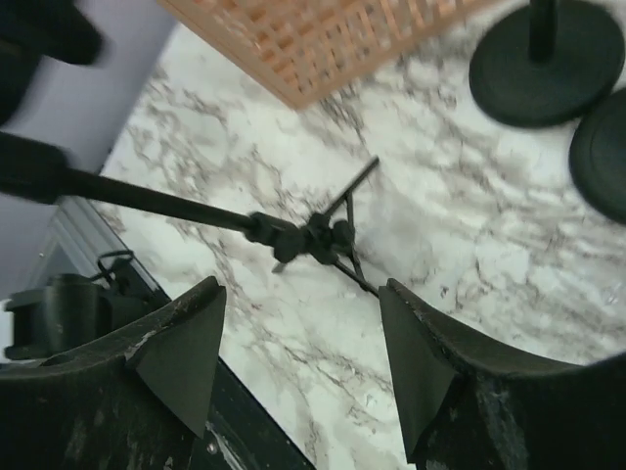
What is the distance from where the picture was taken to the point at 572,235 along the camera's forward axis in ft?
0.947

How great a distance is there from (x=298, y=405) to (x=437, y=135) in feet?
0.958

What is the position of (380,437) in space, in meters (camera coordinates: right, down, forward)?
(0.057, 0.177, 0.338)

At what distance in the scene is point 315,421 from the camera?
370 mm

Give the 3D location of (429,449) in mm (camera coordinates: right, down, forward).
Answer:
(26, 48, 85)

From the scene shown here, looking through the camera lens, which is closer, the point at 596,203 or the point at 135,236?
the point at 596,203

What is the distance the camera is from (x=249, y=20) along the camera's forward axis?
0.299m

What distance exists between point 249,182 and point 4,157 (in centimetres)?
32.6

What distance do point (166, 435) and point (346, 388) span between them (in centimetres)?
29.0

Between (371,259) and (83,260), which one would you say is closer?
(371,259)

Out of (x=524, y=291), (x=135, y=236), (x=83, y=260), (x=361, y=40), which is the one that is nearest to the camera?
(x=524, y=291)

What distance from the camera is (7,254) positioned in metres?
0.620

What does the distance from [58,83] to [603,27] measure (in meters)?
0.632

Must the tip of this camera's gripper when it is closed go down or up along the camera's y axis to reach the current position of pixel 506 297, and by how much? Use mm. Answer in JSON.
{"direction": "down", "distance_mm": 28}

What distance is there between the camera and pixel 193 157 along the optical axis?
1.638 feet

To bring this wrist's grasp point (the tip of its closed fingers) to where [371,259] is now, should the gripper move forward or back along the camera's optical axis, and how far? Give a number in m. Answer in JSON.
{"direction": "forward", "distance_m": 0.215}

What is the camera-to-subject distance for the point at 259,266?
0.425m

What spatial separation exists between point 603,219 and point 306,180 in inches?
10.32

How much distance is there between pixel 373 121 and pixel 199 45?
0.300 metres

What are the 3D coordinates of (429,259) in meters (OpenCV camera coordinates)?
(0.100, 0.019, 0.338)

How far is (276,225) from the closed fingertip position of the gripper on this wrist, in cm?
10.2

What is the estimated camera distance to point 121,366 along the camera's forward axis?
73 mm

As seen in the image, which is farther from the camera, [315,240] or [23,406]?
[315,240]

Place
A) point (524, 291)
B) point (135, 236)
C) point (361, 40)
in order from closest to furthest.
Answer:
point (524, 291), point (361, 40), point (135, 236)

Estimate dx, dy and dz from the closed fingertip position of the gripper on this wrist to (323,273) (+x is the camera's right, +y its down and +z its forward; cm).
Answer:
(1.3, 1.6, 23.7)

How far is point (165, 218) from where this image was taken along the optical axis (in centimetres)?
50.9

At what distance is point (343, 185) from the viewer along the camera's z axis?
1.273ft
